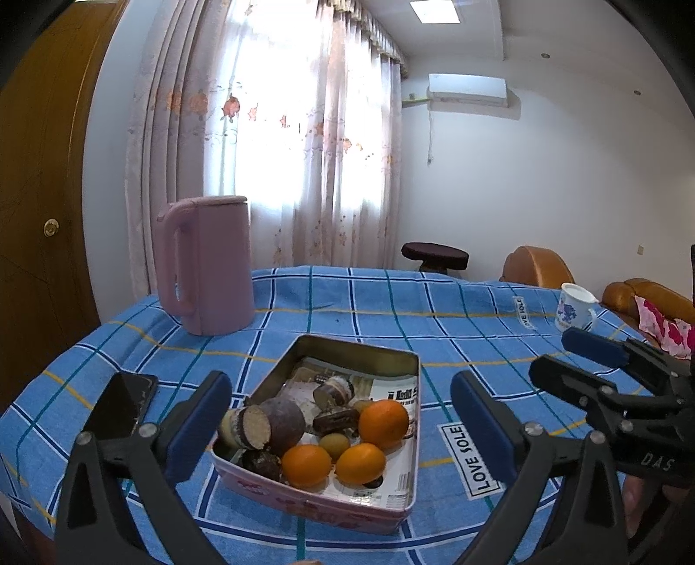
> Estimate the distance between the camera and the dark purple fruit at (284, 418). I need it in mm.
roughly 197 millimeters
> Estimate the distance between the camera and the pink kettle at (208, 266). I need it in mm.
roughly 359 millimeters
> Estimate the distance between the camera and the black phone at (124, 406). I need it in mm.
roughly 206 millimeters
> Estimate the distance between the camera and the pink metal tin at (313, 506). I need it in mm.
roughly 136 millimeters
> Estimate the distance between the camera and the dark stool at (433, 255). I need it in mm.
roughly 2095 millimeters
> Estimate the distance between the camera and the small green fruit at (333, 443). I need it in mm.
roughly 203 millimeters
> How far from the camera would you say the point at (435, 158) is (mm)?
roughly 2305 millimeters
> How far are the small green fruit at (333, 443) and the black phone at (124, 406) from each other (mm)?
roughly 238 millimeters
